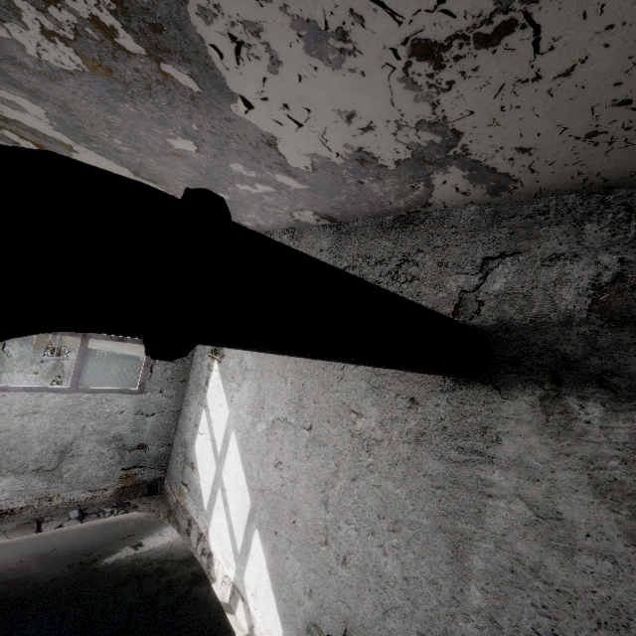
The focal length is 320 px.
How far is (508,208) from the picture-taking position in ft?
11.6

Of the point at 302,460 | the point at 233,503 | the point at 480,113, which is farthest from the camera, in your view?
the point at 233,503

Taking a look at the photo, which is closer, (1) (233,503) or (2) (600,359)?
(2) (600,359)

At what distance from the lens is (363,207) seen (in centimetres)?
457

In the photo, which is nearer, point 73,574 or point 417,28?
point 73,574

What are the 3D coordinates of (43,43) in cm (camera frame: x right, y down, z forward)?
(-233, -233, 270)

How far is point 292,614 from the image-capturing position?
4.59 meters

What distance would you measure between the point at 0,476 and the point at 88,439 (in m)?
1.42

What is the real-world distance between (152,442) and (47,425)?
221 cm

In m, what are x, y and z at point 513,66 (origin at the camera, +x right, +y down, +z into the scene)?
(1.20, -1.55, 1.96)

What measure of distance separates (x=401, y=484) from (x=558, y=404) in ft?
6.29

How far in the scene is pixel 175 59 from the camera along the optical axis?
254 centimetres

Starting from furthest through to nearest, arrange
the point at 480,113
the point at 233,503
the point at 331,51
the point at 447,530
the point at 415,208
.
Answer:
1. the point at 233,503
2. the point at 415,208
3. the point at 447,530
4. the point at 480,113
5. the point at 331,51

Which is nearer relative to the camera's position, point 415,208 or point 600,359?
point 600,359

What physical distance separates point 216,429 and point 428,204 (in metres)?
6.06

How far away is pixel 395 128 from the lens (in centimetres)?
277

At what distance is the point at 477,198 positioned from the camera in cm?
361

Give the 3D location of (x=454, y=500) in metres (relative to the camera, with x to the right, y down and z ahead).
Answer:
(1.45, 1.93, 3.37)

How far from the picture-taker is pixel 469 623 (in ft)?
10.1

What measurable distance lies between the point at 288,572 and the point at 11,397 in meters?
5.99

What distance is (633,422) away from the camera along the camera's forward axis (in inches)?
101

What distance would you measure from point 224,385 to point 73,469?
12.0ft

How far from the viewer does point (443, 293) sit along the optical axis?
12.7 ft
